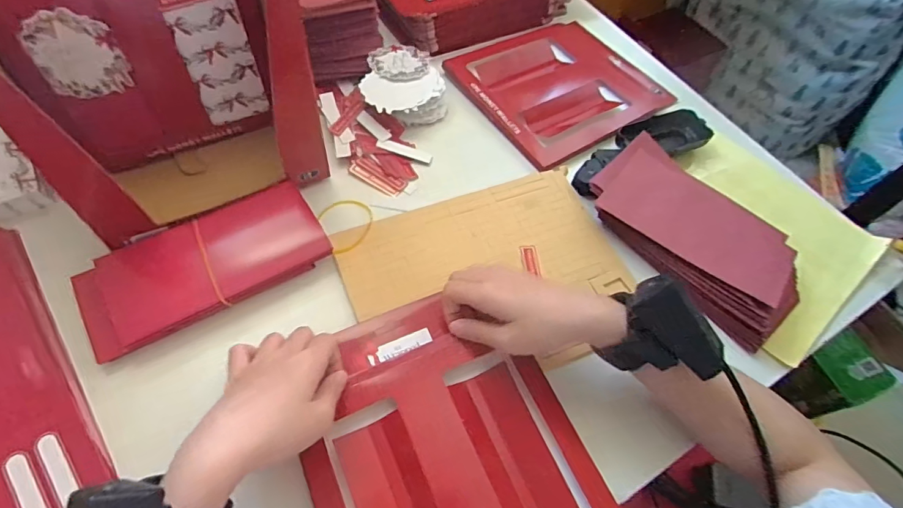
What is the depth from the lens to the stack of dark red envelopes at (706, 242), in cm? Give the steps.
Opposite edges: (612, 159), (788, 315)
Actual size across the line of sight ≈ 23.4 cm
Size in pixels = sqrt((788 - 612)^2 + (315 - 159)^2) = 235 px
Focal length ≈ 470 px
Depth = focal length * actual size / size in pixels = 470 * 23.4 / 235 = 46.8 cm
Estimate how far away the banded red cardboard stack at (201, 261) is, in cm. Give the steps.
Opposite edges: (82, 319), (315, 215)
Actual size across the line of sight ≈ 22.0 cm
Size in pixels = sqrt((315 - 82)^2 + (319 - 215)^2) = 255 px
Depth = focal length * actual size / size in pixels = 470 * 22.0 / 255 = 40.5 cm
